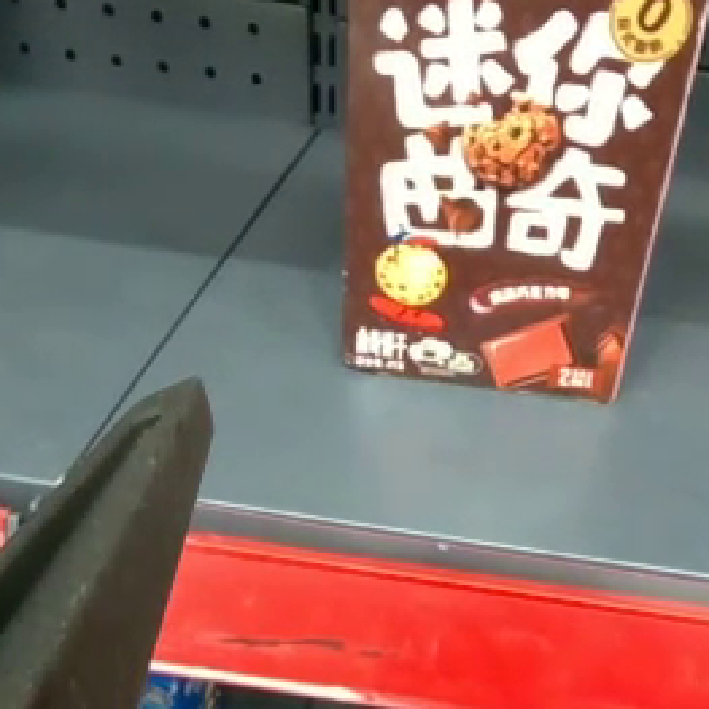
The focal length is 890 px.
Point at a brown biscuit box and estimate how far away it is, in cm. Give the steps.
Pixel: (524, 57)
Opposite edges: (348, 171), (666, 178)
Span in pixels = √((666 − 348)² + (178 − 171)²) = 318 px
Actual span ≈ 9.0 cm
Depth = focal length × actual span / span in pixels = 890 × 9.0 / 318 = 25.2 cm
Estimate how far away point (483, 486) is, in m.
0.252
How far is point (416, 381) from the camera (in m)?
0.290
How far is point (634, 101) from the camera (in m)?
0.233
